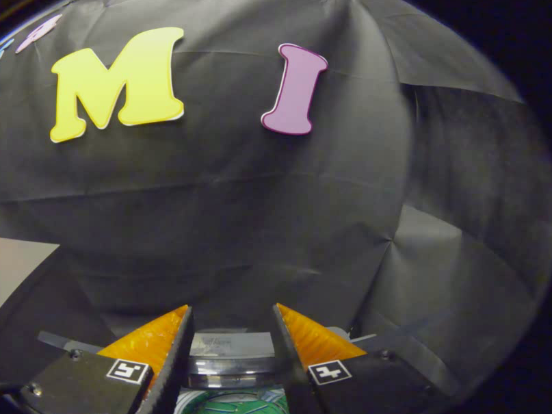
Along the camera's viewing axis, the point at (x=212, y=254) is 19 inches out.
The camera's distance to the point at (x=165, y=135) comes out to 14 inches.
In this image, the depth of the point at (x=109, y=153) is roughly 13 inches.
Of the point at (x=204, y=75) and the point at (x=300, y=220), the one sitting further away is the point at (x=300, y=220).
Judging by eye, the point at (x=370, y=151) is 19 inches from the camera.
